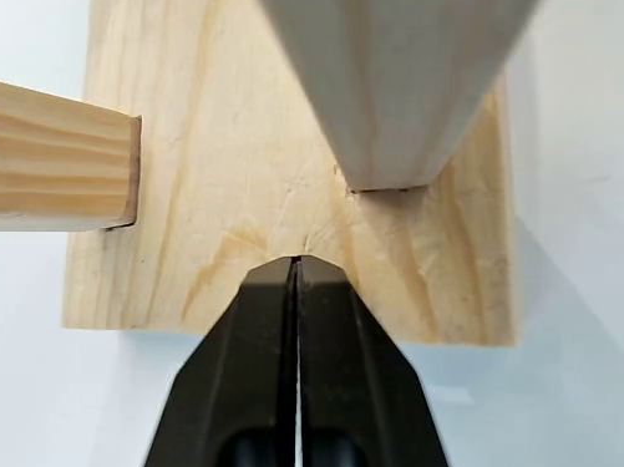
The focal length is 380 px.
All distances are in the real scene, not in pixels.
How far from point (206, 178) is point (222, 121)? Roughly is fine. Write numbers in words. nineteen millimetres
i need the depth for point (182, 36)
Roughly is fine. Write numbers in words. one hundred thirty-five millimetres
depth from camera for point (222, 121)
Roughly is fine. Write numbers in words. one hundred twenty-two millimetres
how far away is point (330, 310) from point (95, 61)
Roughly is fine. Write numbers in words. one hundred fifty-three millimetres
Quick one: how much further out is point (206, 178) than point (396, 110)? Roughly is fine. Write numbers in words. sixty-eight millimetres
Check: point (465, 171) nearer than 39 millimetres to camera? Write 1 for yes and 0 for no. 0
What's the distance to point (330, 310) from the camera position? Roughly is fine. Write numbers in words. seventy-two millimetres
